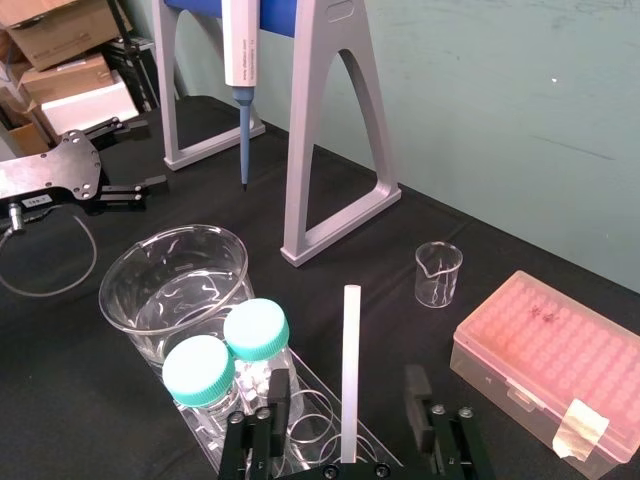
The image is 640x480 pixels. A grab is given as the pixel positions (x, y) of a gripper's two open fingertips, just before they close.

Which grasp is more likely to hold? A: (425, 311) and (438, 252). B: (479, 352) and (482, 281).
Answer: A

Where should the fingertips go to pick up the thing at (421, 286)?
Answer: [[402, 275], [469, 286]]

